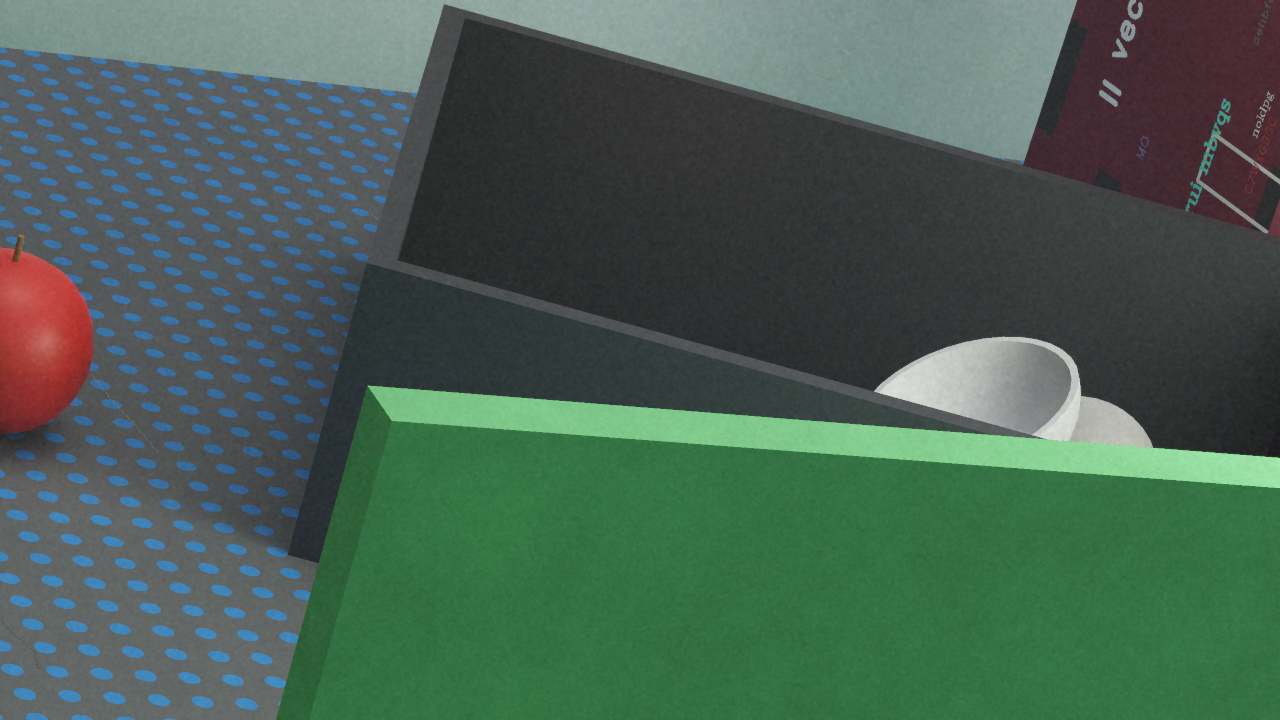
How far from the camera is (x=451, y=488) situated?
1.216 metres

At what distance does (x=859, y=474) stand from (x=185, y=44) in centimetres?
110.1

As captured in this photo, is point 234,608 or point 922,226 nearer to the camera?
point 234,608

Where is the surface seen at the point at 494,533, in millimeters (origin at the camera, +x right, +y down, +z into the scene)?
(-39, 46, 1228)

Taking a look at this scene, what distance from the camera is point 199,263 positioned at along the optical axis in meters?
1.908

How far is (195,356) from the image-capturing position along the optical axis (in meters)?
1.822

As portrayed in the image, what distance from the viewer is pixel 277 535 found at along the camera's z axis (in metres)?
1.697

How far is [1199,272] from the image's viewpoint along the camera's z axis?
1934mm

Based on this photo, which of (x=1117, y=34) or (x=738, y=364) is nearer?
(x=738, y=364)

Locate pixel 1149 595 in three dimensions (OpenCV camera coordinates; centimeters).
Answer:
(14.7, 6.8, 132.4)

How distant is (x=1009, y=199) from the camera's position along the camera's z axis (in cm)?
192.6

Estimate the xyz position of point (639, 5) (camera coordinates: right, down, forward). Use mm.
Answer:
(0, -185, 2398)

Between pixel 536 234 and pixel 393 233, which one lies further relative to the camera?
pixel 536 234

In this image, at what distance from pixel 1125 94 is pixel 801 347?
199 mm

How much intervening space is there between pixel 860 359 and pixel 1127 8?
0.691 ft

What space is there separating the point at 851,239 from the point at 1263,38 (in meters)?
0.198

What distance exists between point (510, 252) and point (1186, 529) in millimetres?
670

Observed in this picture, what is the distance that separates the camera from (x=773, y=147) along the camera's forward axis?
1.922m

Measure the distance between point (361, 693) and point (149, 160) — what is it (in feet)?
2.601

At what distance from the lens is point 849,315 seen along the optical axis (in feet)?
6.396

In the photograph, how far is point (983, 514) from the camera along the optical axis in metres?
1.287
